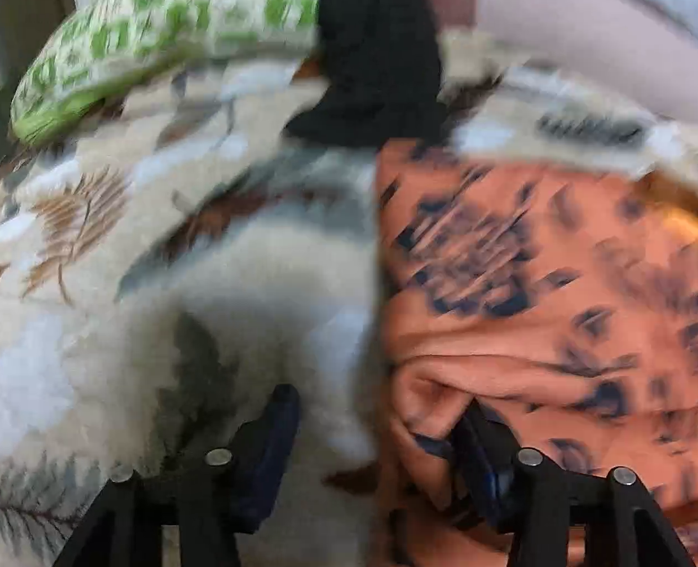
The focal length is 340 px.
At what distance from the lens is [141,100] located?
0.281 meters

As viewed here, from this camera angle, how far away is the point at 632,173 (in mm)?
233

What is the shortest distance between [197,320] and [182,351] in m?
0.013

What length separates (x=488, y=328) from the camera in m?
0.115

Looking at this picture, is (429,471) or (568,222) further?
(568,222)

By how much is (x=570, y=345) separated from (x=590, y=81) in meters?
0.414

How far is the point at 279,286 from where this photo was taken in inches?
5.00

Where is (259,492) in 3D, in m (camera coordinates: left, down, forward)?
(0.023, 0.050, 0.069)

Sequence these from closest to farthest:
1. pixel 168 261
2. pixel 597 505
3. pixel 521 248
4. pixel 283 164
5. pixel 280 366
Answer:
pixel 597 505, pixel 280 366, pixel 521 248, pixel 168 261, pixel 283 164

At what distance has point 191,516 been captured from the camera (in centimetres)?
5.4

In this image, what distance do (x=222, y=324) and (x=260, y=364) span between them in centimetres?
2.0

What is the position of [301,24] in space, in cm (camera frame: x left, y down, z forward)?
(4.6, -23.0, 23.4)

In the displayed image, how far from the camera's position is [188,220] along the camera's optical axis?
0.192 meters

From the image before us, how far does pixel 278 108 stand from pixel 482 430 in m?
0.274

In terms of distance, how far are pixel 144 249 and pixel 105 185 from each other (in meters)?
0.121

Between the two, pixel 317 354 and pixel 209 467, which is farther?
pixel 317 354

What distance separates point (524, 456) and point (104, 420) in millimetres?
172

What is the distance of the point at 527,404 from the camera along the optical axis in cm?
11.1

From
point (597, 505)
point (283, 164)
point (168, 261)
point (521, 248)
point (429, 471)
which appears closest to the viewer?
point (597, 505)

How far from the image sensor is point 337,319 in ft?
0.424

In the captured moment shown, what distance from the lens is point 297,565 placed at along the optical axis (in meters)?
0.088

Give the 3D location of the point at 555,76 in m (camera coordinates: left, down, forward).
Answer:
(-0.238, -0.253, 0.292)

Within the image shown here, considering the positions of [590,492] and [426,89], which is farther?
[426,89]
